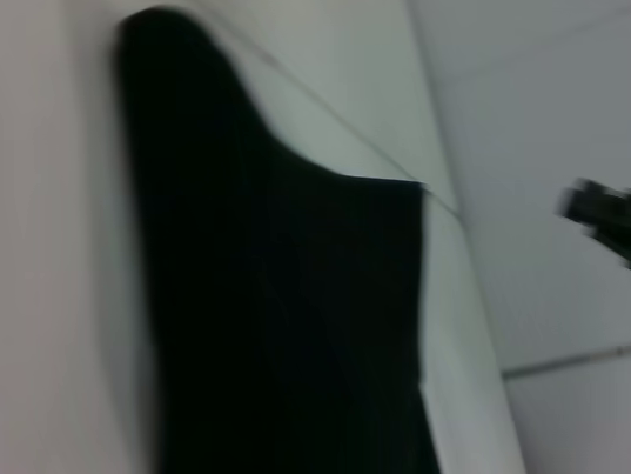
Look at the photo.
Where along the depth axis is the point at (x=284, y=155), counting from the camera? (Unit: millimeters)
~444 mm
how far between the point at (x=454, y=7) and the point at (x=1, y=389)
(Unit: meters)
~0.882 m
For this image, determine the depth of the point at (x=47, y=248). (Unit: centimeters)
~26.0 cm
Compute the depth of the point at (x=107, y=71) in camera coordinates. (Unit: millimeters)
~328 mm
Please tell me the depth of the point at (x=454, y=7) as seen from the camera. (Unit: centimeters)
~97.9 cm
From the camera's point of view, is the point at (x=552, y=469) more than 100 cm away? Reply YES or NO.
NO
